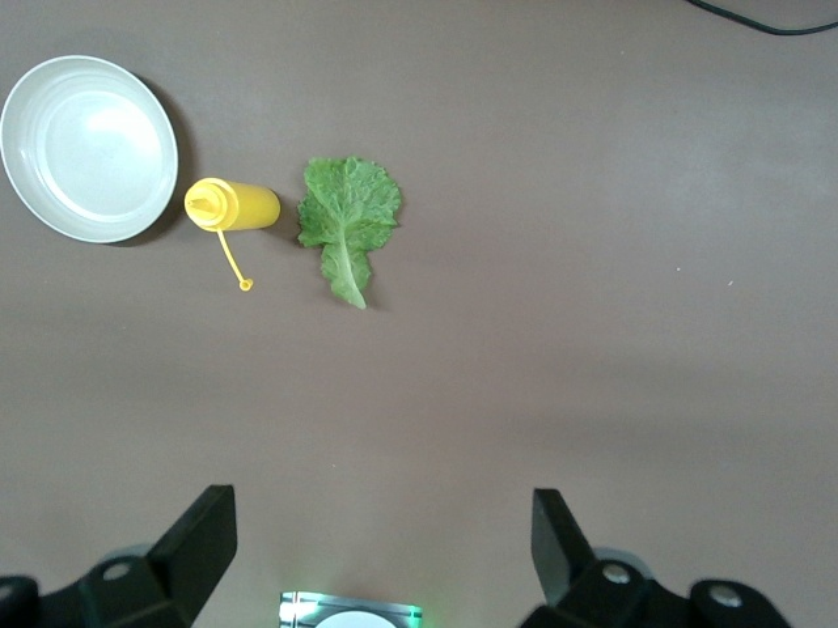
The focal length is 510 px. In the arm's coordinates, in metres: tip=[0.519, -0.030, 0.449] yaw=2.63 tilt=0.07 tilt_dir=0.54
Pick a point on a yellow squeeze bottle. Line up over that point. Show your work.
Yellow squeeze bottle: pixel (223, 206)
Going straight down, the gripper lands at: (422, 299)
Error right in the image: about -0.172 m
Error up in the image: about 0.108 m
Image right, in the arm's axes = (cos(yaw), sin(yaw)) = (cos(2.63), sin(2.63)) = (-0.872, 0.490)
Image up, in the arm's axes = (-sin(yaw), cos(yaw)) = (-0.490, -0.872)
Move = error right * image right + error up * image up = -0.172 * (-0.872, 0.490) + 0.108 * (-0.490, -0.872) = (0.097, -0.178) m
New position = tip + move = (0.519, -0.030) + (0.097, -0.178) = (0.616, -0.208) m
Distance to move = sqrt(0.097^2 + (-0.178)^2) = 0.203 m
Lined up before the move (within 0.02 m)? 0.203 >= 0.02, so no
